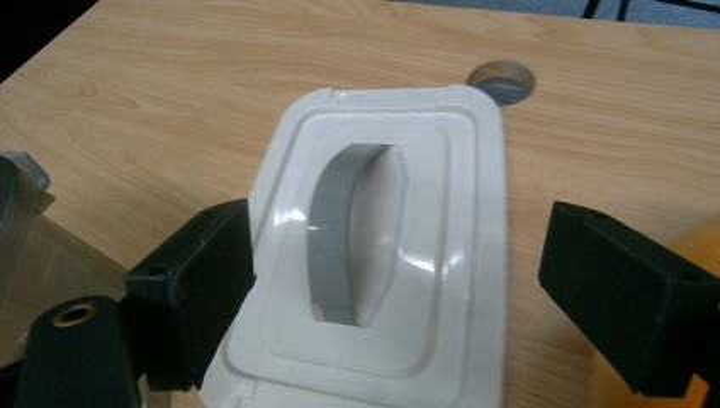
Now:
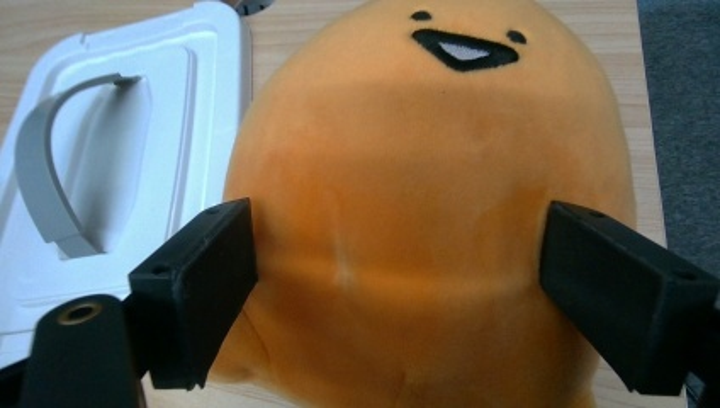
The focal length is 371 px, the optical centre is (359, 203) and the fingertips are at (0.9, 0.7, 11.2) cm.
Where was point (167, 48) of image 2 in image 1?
[417, 122]
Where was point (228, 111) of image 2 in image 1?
[494, 210]
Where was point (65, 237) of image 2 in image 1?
[334, 306]
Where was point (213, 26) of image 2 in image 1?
[471, 113]
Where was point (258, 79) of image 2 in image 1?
[515, 177]
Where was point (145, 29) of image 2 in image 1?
[396, 98]
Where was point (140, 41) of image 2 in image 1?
[390, 108]
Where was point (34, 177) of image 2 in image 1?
[328, 240]
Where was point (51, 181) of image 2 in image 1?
[344, 251]
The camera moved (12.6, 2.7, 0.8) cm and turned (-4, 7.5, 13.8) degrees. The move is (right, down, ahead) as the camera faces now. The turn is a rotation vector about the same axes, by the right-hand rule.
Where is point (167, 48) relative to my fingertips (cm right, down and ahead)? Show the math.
Match in image 1: (417, 122)
Lens distortion: small
Corrected for the turn = (417, 122) rotated by (4, -7.5, -13.8) degrees = (345, 90)
Parallax in x = 345 - 167 = 178 px
Pixels from centre = 345 - 359 = -14 px
Depth = (focal length * move right - pixels from centre * move ahead) / parallax = (371 * 12.6 - (-14) * 0.8) / 178 = (4674.6 - (-11.2)) / 178 = 4685.8 / 178 = 26.3 cm
Right of the camera: about -13.8 cm
Down from the camera: about -11.1 cm
From the fingertips = (right, down, depth) - fingertips = (-13.8, -11.1, 26.3) - (0.9, 0.7, 11.2) = (-14.7, -11.8, 15.1) cm
Is that point where the fingertips would close? no
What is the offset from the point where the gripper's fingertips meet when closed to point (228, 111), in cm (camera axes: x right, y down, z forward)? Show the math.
Match in image 1: (494, 210)
Lens distortion: small
Corrected for the turn = (494, 210) rotated by (4, -7.5, -13.8) degrees = (437, 159)
Parallax in x = 437 - 228 = 209 px
Pixels from centre = 437 - 359 = 78 px
Depth = (focal length * move right - pixels from centre * move ahead) / parallax = (371 * 12.6 - 78 * 0.8) / 209 = (4674.6 - 62.4) / 209 = 4612.2 / 209 = 22.1 cm
Right of the camera = (x - centre x) * depth / focal length = (228 - 359) * 22.1 / 371 = -7.8 cm
Down from the camera = (y - centre y) * depth / focal length = (111 - 203) * 22.1 / 371 = -5.5 cm
From the fingertips = (right, down, depth) - fingertips = (-7.8, -5.5, 22.1) - (0.9, 0.7, 11.2) = (-8.7, -6.2, 10.9) cm
Is that point where the fingertips would close? no
